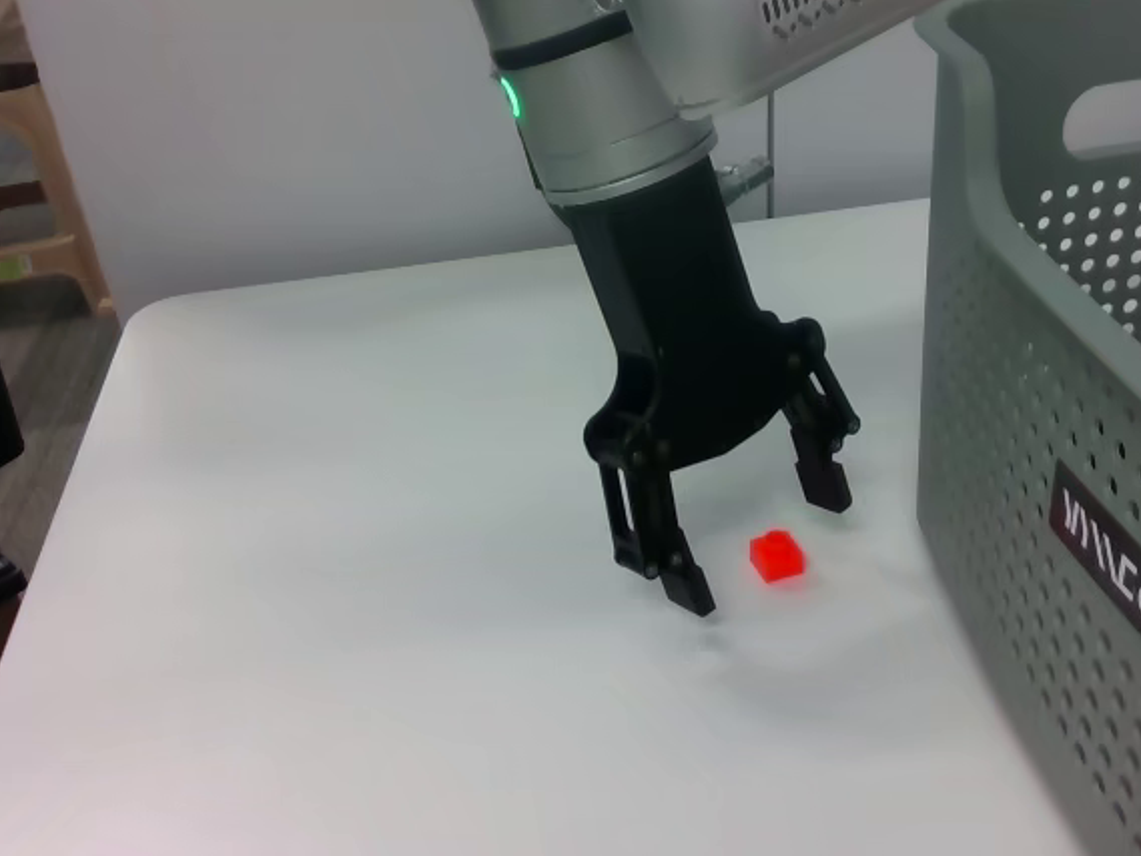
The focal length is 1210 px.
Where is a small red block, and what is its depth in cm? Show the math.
Pixel: (777, 554)
Endpoints: (765, 536), (789, 578)
Span in the image = sqrt((789 - 765)**2 + (578 - 536)**2) = 48 px
Physical span ~ 1.7 cm
Distance = focal length * physical span / span in the image = 1210 * 1.7 / 48 = 42.9 cm
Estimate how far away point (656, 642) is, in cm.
42.2
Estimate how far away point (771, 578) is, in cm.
44.3
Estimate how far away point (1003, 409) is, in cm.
34.4
